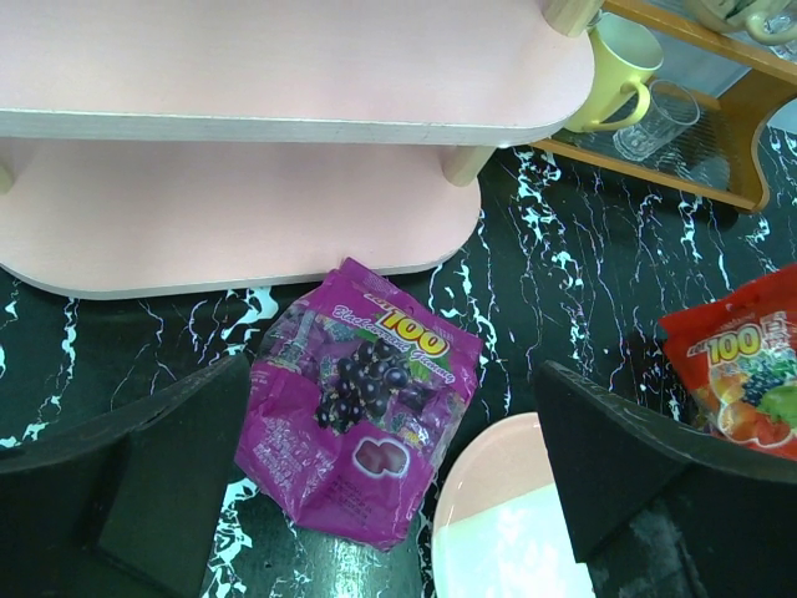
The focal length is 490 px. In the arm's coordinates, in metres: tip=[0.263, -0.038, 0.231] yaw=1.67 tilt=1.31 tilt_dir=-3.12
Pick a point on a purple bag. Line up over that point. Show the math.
Purple bag: at (363, 399)
Going straight down, the gripper lands at: (311, 446)
Gap right in the image: about 0.028 m
Gap up in the image: about 0.030 m
Image right, in the arm's axes = (cos(yaw), sin(yaw)) = (cos(1.67), sin(1.67)) = (-0.099, 0.995)
Image up, in the arm's axes = (-sin(yaw), cos(yaw)) = (-0.995, -0.099)
Move = gap right * image right + gap up * image up = 0.028 * (-0.099, 0.995) + 0.030 * (-0.995, -0.099) = (-0.033, 0.025) m
New position = tip + move = (0.263, -0.038) + (-0.033, 0.025) = (0.230, -0.013) m
Distance to move = sqrt((-0.033)^2 + 0.025^2) = 0.041 m
Lined up to begin with (within 0.02 m)? 0.041 >= 0.02, so no
